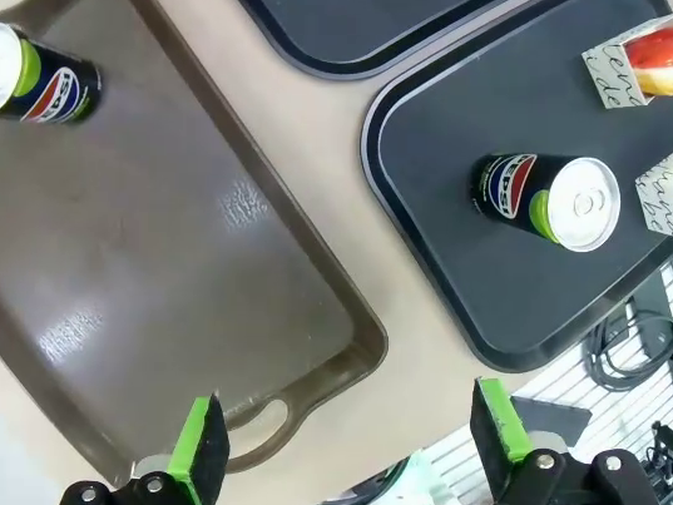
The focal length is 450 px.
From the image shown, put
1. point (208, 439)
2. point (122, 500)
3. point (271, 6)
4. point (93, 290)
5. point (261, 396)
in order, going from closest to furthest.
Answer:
point (122, 500), point (208, 439), point (271, 6), point (93, 290), point (261, 396)

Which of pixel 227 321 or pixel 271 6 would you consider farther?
pixel 227 321

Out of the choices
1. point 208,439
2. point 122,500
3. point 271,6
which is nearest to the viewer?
point 122,500

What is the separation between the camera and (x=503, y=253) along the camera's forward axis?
34.3 centimetres

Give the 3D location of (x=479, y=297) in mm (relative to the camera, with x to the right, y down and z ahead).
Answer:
(114, 36, 350)

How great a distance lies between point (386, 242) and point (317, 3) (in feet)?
0.598

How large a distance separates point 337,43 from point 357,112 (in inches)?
2.04

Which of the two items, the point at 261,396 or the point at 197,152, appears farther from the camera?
the point at 261,396

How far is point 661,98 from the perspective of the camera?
32.5 centimetres

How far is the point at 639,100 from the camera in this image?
0.275 m

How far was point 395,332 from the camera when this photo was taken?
1.155 ft

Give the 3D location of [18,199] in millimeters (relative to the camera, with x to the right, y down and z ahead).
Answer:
(-254, -43, 299)

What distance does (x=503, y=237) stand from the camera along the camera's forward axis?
1.117 feet

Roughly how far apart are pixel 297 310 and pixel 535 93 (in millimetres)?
250

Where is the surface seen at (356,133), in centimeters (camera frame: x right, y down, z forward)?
(1.4, -8.4, 31.5)

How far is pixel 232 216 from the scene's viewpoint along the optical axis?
0.319 meters

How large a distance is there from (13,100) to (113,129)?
0.114 meters

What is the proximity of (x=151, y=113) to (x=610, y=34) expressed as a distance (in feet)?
1.246

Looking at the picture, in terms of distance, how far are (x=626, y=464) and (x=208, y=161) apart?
0.979 ft

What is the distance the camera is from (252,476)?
37.5cm

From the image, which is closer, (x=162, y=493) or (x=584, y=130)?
(x=162, y=493)

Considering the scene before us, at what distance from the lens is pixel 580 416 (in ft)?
1.842

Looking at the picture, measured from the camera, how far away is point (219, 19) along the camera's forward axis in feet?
0.945
